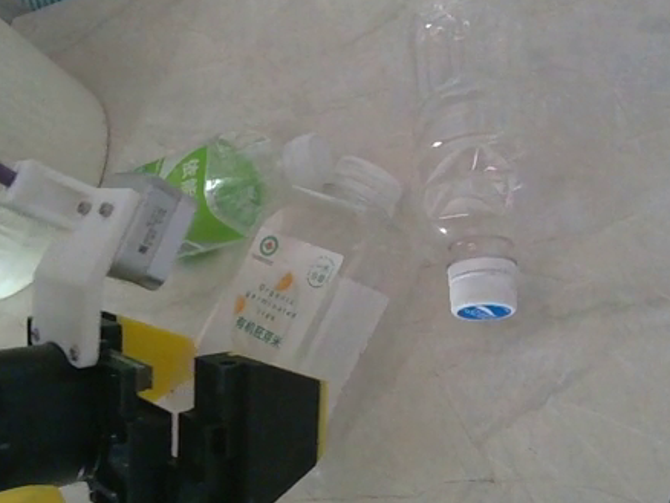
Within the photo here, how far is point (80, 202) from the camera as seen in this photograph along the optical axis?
239mm

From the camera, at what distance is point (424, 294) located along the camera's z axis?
321 mm

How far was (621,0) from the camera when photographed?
0.328 metres

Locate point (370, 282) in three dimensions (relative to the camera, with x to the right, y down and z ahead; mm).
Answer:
(21, 18, 342)

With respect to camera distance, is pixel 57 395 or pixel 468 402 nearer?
pixel 57 395

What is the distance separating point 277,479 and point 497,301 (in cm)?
12.2

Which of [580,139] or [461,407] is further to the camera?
[580,139]

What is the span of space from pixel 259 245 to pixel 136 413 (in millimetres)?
130

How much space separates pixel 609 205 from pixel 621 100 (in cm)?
5.9

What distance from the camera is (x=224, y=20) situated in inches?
20.19

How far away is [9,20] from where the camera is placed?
28.98 inches

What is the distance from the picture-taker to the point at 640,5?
32.1cm

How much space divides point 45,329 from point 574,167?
0.256m

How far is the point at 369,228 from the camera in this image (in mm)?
356

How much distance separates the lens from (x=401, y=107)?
1.241ft

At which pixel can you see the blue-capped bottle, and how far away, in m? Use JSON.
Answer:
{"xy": [465, 211], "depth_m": 0.286}

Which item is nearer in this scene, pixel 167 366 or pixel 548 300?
pixel 548 300

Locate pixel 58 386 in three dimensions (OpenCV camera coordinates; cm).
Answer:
(-10.0, 4.9, 21.9)
